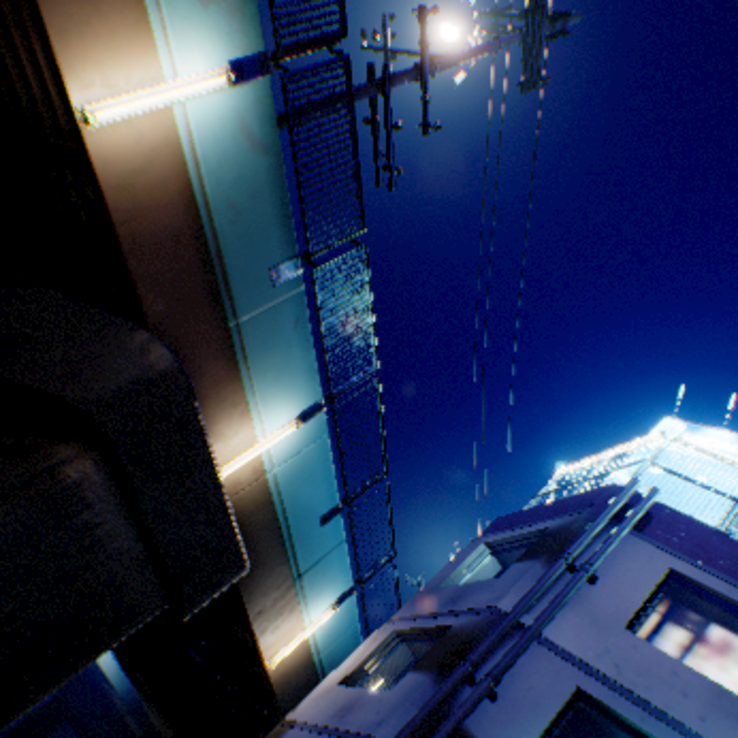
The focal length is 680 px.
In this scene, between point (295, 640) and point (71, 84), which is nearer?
point (71, 84)

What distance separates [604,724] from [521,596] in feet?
7.77

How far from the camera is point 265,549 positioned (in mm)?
12039

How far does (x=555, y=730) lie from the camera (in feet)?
31.4

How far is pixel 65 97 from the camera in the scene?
7686 mm

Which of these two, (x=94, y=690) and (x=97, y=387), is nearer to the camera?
(x=97, y=387)

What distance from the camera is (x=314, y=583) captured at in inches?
529

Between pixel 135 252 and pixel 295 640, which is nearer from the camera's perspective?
pixel 135 252

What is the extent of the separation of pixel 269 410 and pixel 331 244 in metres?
2.72

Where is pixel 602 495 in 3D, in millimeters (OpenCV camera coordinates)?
(4546, 2517, 12859)

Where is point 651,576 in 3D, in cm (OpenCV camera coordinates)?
(485, 359, 1109)

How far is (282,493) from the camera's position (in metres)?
11.8

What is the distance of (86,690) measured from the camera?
118ft

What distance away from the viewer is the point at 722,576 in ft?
35.9

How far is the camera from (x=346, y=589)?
47.3 ft

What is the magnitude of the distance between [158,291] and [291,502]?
4742mm

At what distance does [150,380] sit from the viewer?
840cm

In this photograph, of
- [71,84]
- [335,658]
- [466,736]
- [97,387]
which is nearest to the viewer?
[71,84]

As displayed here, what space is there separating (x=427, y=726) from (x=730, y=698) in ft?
14.6

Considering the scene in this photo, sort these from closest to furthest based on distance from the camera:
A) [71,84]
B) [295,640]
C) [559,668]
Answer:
[71,84]
[559,668]
[295,640]

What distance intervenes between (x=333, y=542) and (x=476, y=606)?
11.2 feet

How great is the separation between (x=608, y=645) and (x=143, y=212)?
8.98m

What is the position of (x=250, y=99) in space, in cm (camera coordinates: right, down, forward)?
(-142, -318, 910)
